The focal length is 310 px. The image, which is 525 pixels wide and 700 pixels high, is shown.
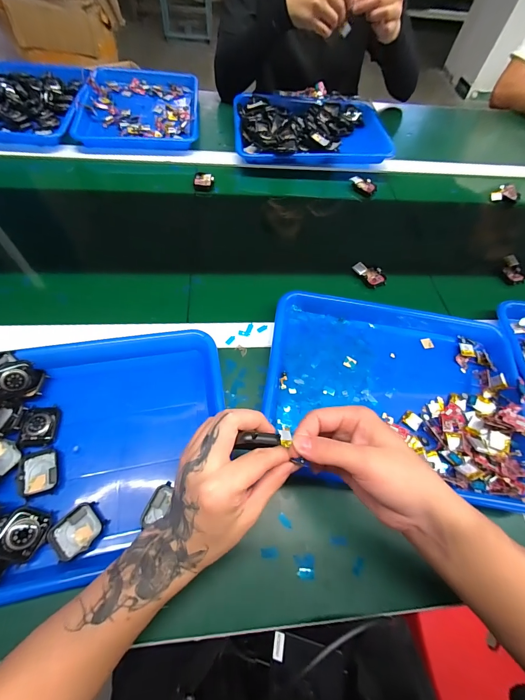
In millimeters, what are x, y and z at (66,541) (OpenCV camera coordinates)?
(-188, 185, 297)

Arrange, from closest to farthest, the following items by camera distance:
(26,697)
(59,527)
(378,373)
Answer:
(26,697) → (59,527) → (378,373)

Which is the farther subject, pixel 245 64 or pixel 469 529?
pixel 245 64

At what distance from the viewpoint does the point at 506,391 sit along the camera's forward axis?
1.329 feet

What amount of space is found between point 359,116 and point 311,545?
0.831 meters

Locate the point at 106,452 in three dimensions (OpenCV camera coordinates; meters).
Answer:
(-0.177, 0.116, 0.350)

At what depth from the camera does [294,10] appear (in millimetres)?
560

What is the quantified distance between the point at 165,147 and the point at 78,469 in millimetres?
620

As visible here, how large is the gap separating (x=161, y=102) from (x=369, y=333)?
0.709 metres

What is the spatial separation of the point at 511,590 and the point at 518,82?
1175mm

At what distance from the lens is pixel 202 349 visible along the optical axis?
0.395 meters

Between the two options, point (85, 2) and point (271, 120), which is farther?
point (85, 2)

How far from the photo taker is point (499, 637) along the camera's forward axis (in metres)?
0.261

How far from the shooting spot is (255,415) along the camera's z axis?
0.808 ft

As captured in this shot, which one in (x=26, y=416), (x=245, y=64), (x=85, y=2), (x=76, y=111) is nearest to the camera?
(x=26, y=416)

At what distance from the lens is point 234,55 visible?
2.344ft

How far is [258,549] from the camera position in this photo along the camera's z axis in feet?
1.048

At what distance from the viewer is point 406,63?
740 millimetres

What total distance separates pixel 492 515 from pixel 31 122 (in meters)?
1.019

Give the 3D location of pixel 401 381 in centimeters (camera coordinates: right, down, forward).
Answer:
(19.0, 4.4, 42.3)

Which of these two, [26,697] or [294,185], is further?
[294,185]

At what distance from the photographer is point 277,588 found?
0.994ft

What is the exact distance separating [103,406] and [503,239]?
1358mm
